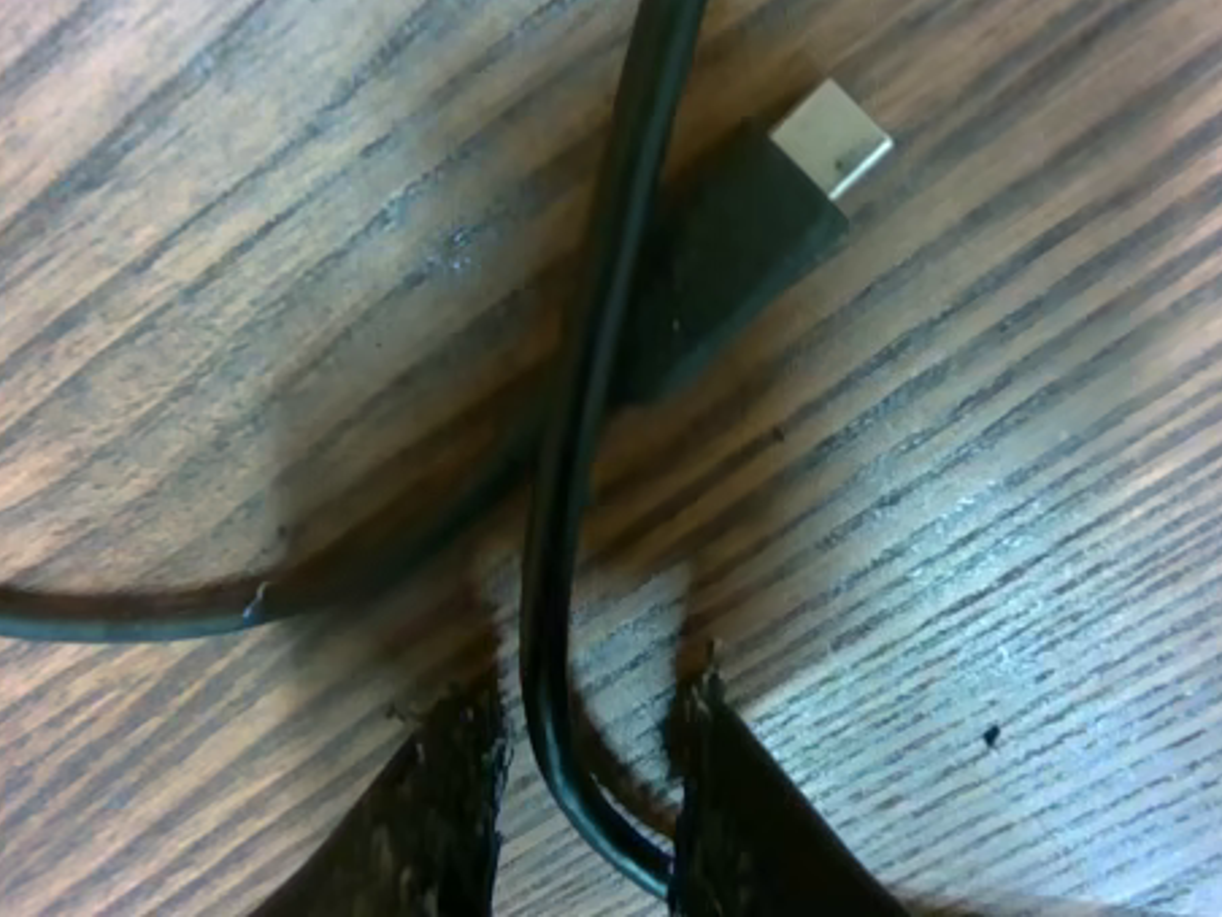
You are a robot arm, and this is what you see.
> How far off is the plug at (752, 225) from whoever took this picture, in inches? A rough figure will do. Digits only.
3
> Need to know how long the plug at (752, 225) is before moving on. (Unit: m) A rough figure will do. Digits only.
0.03
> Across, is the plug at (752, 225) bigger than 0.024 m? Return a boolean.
False
